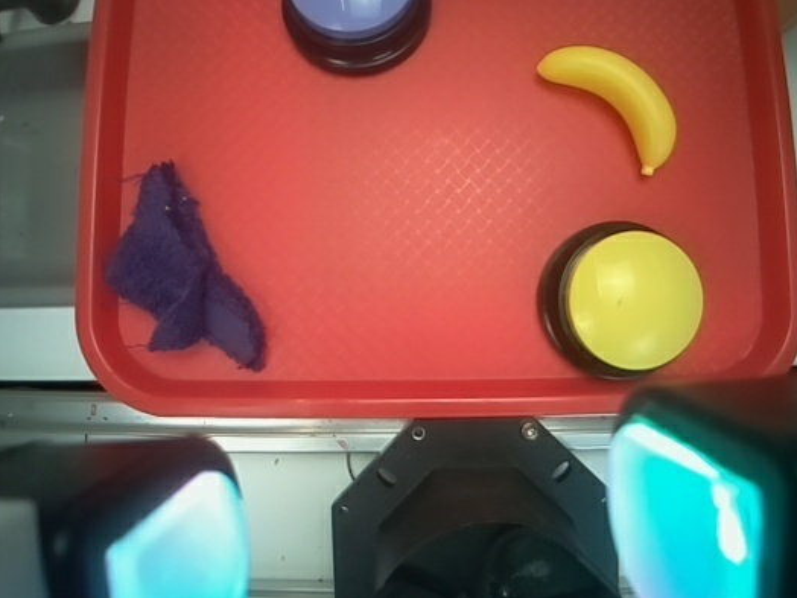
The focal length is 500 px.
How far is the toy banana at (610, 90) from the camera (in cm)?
27.4
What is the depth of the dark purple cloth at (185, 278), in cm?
27.1
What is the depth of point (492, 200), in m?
0.287
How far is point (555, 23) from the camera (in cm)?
29.4
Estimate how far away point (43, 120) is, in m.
0.298
